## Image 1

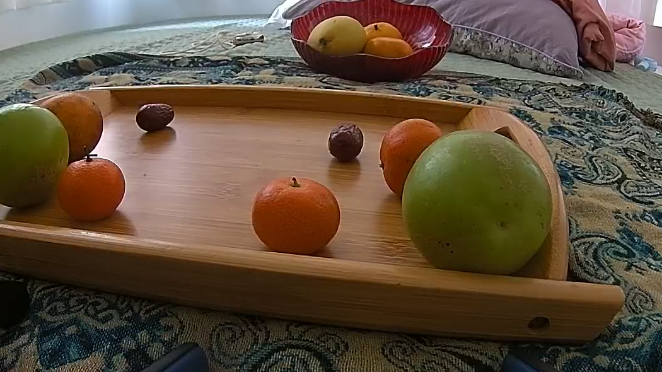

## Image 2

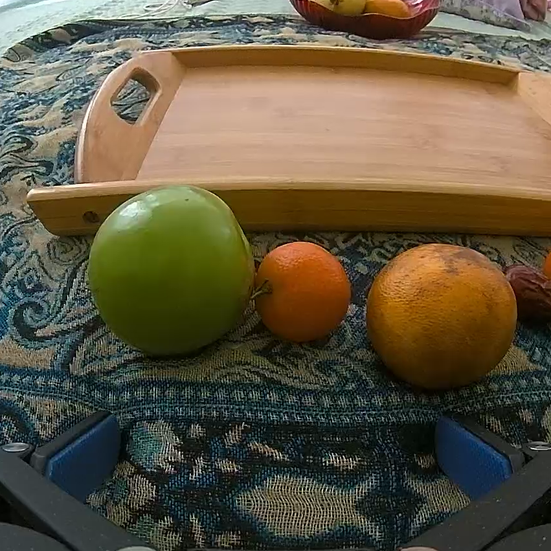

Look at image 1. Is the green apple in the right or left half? right
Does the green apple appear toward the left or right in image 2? left
